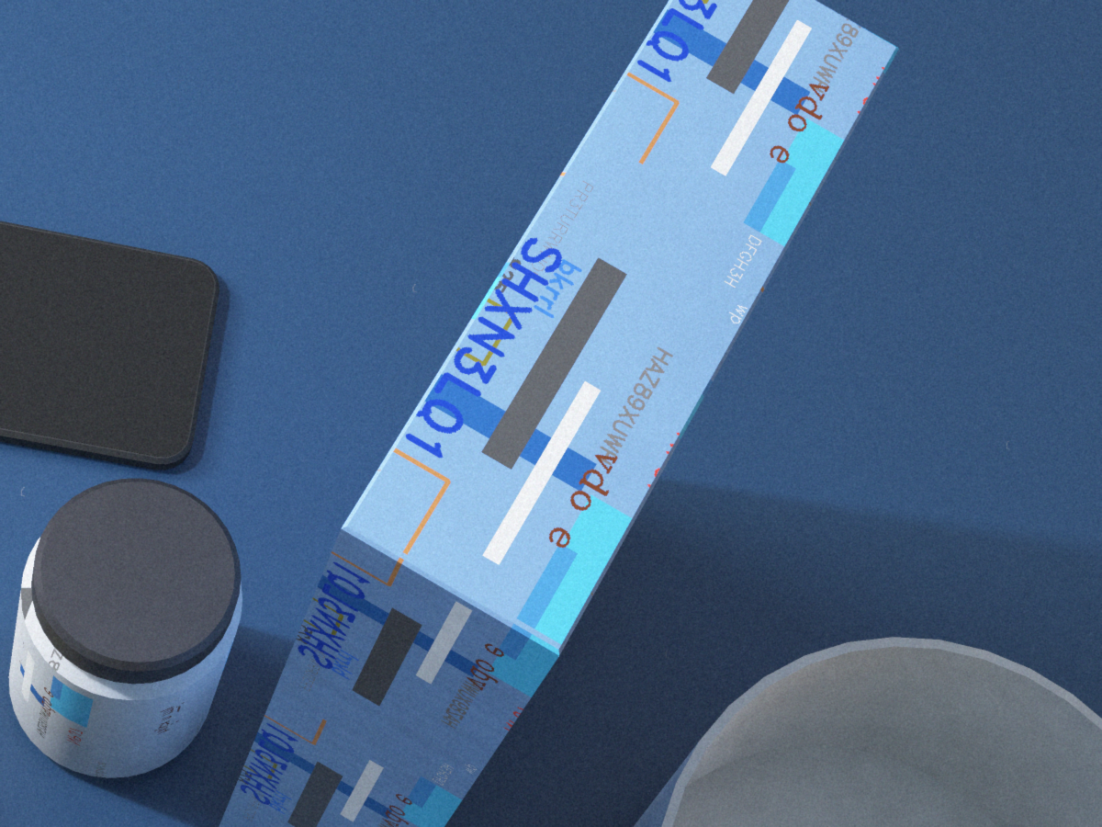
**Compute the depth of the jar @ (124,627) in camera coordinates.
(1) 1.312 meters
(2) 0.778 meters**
(2)

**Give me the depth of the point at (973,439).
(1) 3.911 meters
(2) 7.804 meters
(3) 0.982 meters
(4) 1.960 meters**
(3)

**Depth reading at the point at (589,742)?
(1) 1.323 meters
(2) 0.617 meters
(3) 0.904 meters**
(3)

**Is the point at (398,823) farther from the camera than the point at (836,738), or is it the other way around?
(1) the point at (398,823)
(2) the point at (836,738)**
(2)

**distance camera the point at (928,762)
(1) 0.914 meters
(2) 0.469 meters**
(1)

